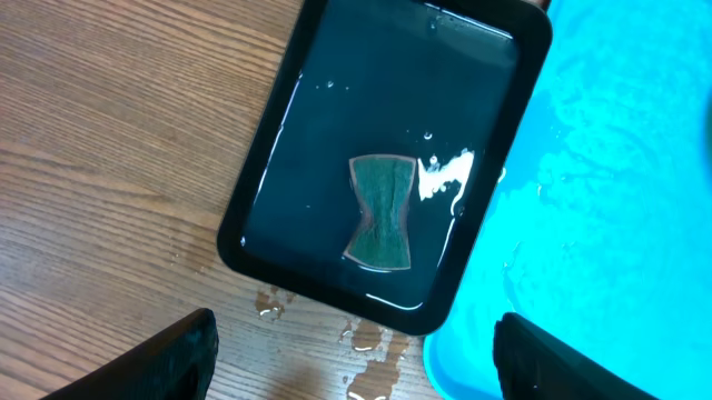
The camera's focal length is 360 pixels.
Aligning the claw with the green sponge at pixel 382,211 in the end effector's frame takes 2 cm right and 6 cm down.
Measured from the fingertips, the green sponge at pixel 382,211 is 20 cm away.
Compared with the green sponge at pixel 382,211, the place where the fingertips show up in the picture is lower.
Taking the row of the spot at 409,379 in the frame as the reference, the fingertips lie above it.
